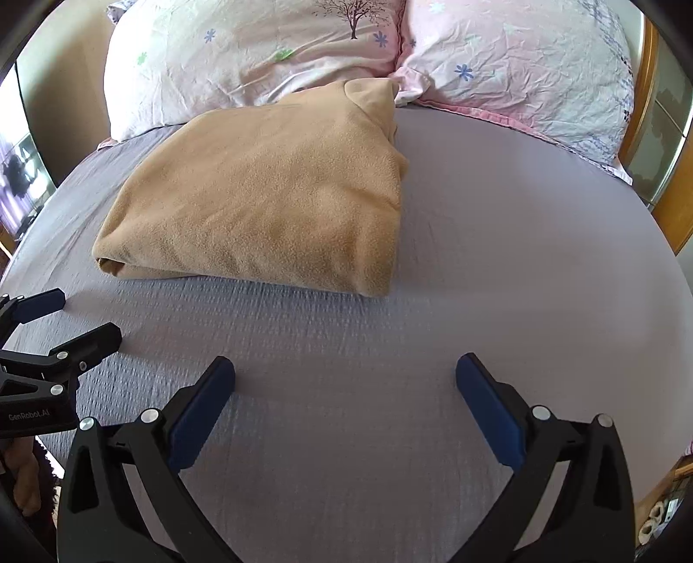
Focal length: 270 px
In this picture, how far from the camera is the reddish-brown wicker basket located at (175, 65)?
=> I can't find the reddish-brown wicker basket in this picture.
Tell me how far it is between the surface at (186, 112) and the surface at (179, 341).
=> 35.8cm
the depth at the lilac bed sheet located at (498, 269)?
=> 13.7cm
